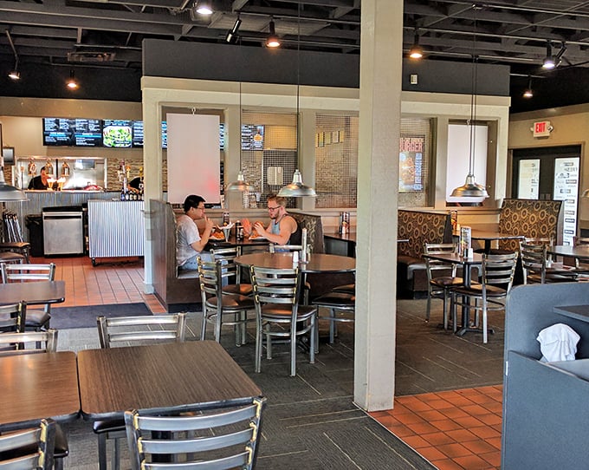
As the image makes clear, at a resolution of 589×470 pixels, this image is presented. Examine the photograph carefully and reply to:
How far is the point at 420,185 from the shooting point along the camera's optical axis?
1030 centimetres

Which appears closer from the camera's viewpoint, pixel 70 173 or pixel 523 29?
pixel 523 29

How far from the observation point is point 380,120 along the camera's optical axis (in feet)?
13.2

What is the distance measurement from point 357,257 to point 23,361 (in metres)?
2.25

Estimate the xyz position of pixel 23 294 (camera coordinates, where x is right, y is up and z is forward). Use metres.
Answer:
(-1.86, -0.41, 4.28)

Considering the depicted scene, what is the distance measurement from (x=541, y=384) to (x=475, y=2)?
19.3ft

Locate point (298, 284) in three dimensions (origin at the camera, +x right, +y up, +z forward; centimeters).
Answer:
(3, -40, 499)

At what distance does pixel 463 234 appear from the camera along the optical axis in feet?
22.0

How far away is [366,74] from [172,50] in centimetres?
507

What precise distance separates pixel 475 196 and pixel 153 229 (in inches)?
161

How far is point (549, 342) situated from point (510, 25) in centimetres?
759

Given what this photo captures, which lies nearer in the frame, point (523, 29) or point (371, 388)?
point (371, 388)

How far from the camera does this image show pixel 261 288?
4.95 m

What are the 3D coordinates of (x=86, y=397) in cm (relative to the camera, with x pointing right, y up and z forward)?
(-75, -59, 224)

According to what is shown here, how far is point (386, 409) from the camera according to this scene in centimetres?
423

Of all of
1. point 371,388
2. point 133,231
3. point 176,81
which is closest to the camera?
point 371,388

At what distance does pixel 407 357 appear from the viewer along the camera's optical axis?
5.46m

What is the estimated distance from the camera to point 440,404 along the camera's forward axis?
4355 mm

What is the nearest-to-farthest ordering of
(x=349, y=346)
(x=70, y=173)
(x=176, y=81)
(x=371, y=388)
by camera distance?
(x=371, y=388) → (x=349, y=346) → (x=176, y=81) → (x=70, y=173)

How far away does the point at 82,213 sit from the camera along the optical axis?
11867 mm

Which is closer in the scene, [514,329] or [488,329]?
[514,329]

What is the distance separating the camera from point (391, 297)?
414cm

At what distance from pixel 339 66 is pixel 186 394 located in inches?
309
